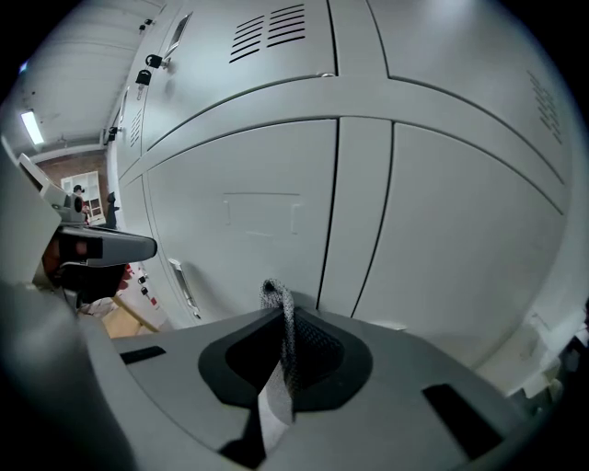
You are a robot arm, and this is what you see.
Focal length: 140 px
Estimate the distance from the camera to the spot at (312, 193). (in centimetres)
Answer: 8.2
Can you tell how far the spot at (375, 182) is from the camera? (in centimetres)
Answer: 6.9
Depth to the spot at (346, 179), please. (in centimetres)
Answer: 7.4
